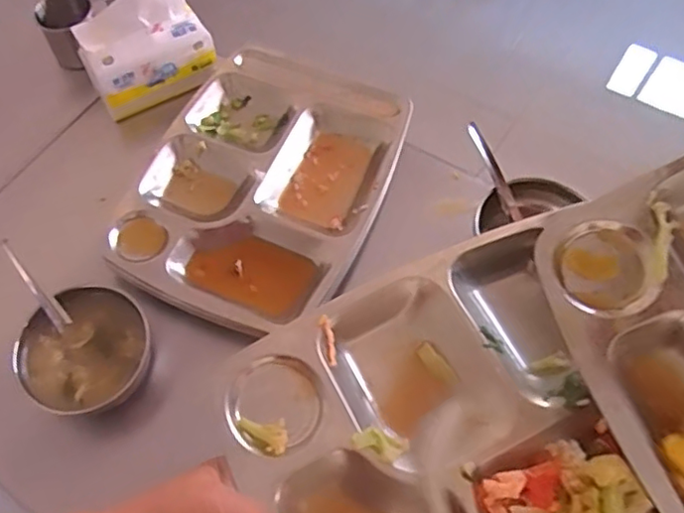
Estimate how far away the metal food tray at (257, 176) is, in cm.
68.1
